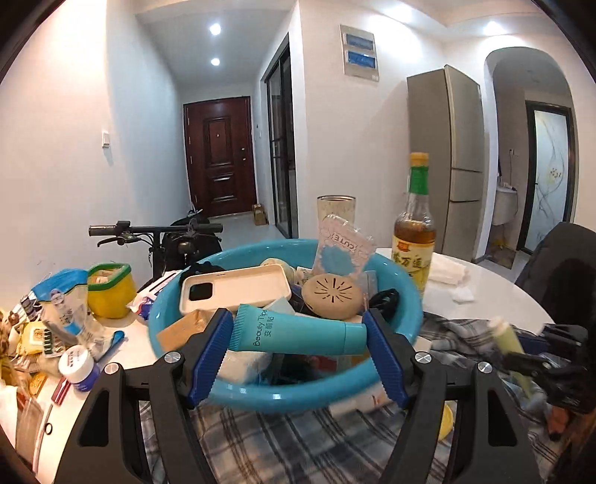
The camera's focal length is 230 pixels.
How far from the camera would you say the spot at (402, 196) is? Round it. 1.8 m
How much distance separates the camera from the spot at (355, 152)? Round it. 1.5 m
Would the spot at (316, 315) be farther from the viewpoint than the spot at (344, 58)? Nope
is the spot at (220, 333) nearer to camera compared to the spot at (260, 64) Yep
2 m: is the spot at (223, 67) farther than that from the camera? Yep
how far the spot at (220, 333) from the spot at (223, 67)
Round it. 3.7 m
